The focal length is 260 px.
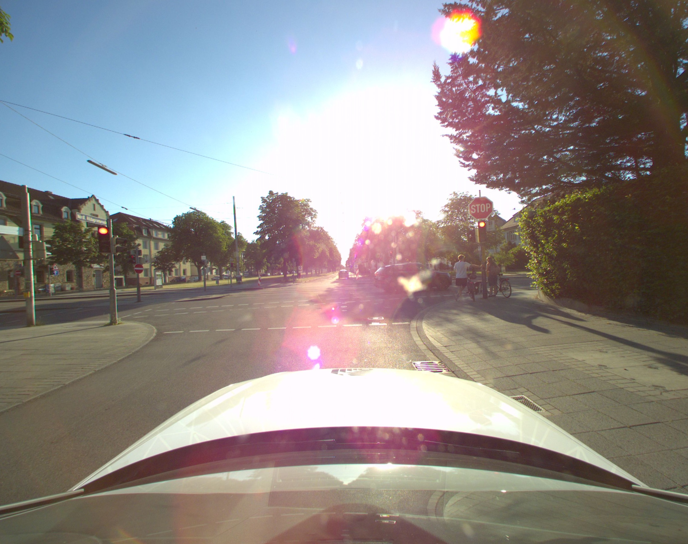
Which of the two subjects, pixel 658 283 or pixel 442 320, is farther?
pixel 442 320

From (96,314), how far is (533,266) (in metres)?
17.9

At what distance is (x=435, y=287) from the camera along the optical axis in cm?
1480

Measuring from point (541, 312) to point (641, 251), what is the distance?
245 centimetres

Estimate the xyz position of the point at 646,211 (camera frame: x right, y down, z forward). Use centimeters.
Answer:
(559, -110, 484)

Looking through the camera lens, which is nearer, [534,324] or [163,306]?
[534,324]

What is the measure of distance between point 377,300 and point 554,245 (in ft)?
22.2

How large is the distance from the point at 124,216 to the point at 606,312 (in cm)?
8282

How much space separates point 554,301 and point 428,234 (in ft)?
86.7

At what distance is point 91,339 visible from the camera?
6153mm

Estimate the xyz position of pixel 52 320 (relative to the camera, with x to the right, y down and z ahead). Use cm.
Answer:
(-1222, 202, 1060)

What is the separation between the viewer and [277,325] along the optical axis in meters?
7.34

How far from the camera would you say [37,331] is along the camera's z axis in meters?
7.46

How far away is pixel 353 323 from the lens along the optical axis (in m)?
7.49

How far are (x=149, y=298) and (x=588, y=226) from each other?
74.0 feet

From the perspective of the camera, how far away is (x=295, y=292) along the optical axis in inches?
690

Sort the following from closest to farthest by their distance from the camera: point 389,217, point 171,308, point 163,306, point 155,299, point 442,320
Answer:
point 442,320
point 171,308
point 163,306
point 155,299
point 389,217

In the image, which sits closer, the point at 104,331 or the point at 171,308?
the point at 104,331

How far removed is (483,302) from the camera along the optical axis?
9.27 m

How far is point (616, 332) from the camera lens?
184 inches

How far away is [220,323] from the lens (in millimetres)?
7924

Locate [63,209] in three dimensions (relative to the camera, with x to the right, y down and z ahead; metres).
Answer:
(-48.27, -10.10, 43.60)

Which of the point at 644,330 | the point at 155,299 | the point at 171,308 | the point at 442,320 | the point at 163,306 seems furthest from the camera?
the point at 155,299
